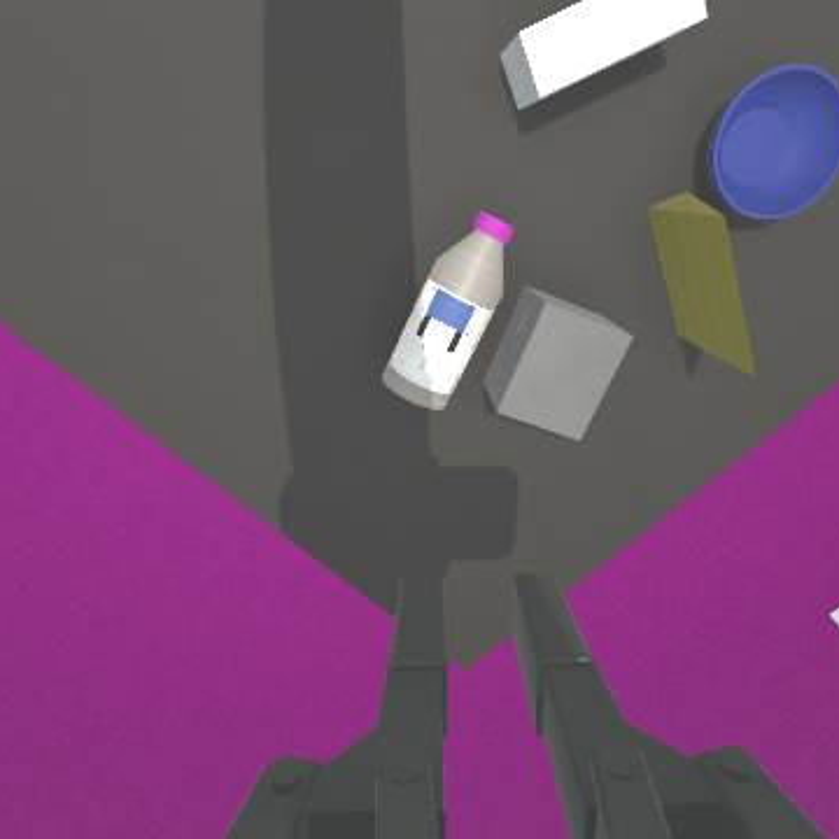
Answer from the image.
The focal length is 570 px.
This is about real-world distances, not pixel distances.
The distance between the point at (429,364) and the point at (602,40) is 9 in.
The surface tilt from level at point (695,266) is 90°.
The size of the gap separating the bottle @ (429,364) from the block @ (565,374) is 1 in.
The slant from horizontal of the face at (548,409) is 0°.
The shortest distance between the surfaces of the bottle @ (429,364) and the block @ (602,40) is 3 in.
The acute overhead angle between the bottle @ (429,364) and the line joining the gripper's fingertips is 64°.
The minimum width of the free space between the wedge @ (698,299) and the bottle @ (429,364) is 5 in.
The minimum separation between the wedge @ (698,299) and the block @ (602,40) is 4 in.
